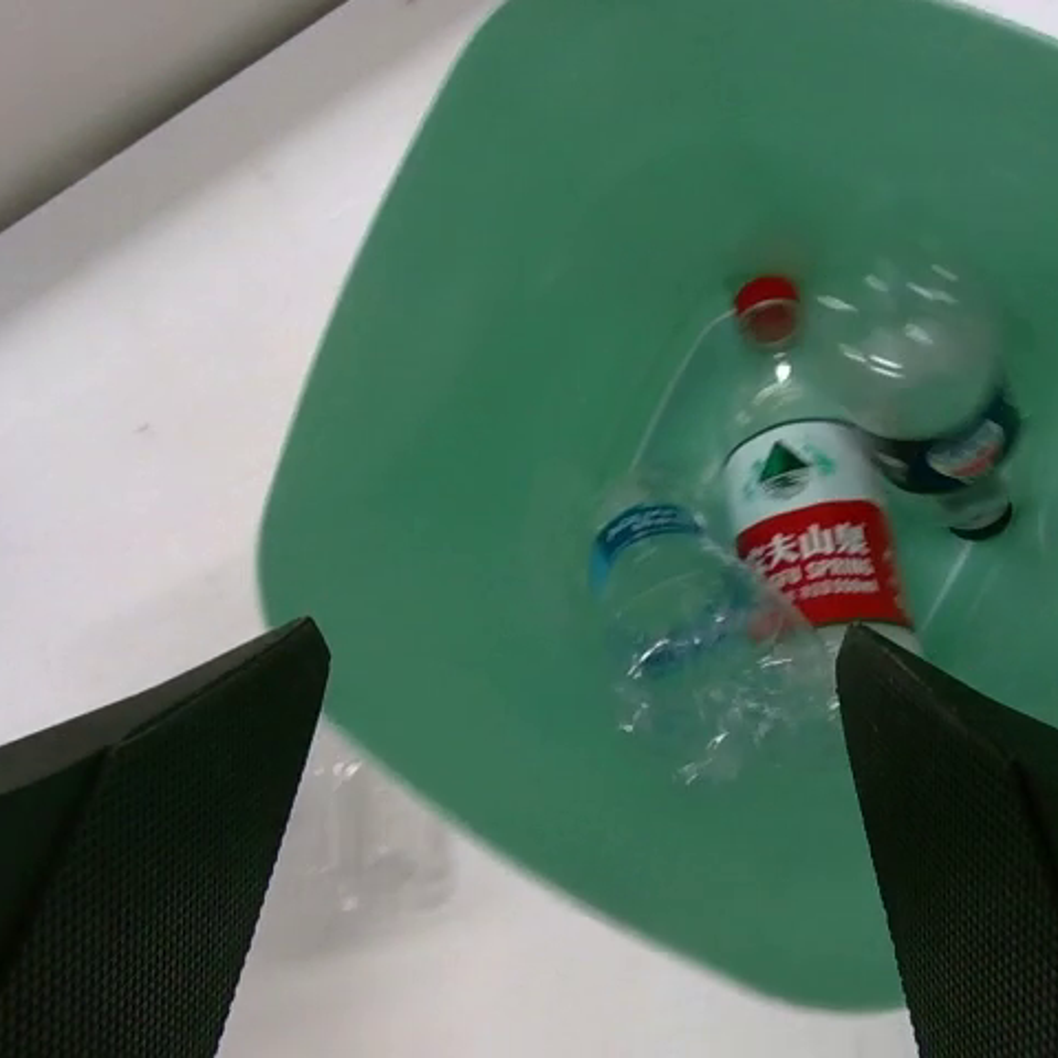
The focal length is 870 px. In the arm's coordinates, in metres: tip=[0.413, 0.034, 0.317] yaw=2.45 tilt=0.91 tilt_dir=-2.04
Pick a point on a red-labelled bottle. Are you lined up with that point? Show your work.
Red-labelled bottle: at (803, 541)
Going straight down, the gripper lands at: (712, 591)
Gap right in the image ≈ 0.024 m
Gap up in the image ≈ 0.016 m
Image right, in the arm's axes = (cos(yaw), sin(yaw)) = (cos(2.45), sin(2.45)) = (-0.770, 0.638)
Image up, in the arm's axes = (-sin(yaw), cos(yaw)) = (-0.638, -0.770)
Move = gap right · image right + gap up · image up = 0.024 · (-0.770, 0.638) + 0.016 · (-0.638, -0.770) = (-0.029, 0.003) m
Target = tip + move = (0.413, 0.034) + (-0.029, 0.003) = (0.384, 0.037) m
Distance to move = √((-0.029)² + 0.003²) = 0.029 m
Lined up (within 0.02 m)? 0.029 ≥ 0.02, so no
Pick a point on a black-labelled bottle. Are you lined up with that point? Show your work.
Black-labelled bottle: at (940, 430)
Going straight down, the gripper lands at: (712, 591)
Gap right in the image ≈ 0.073 m
Gap up in the image ≈ 0.056 m
Image right, in the arm's axes = (cos(yaw), sin(yaw)) = (cos(2.45), sin(2.45)) = (-0.770, 0.638)
Image up, in the arm's axes = (-sin(yaw), cos(yaw)) = (-0.638, -0.770)
Move = gap right · image right + gap up · image up = 0.073 · (-0.770, 0.638) + 0.056 · (-0.638, -0.770) = (-0.092, 0.003) m
Target = tip + move = (0.413, 0.034) + (-0.092, 0.003) = (0.321, 0.037) m
Distance to move = √((-0.092)² + 0.003²) = 0.092 m
Lined up (within 0.02 m)? 0.092 ≥ 0.02, so no
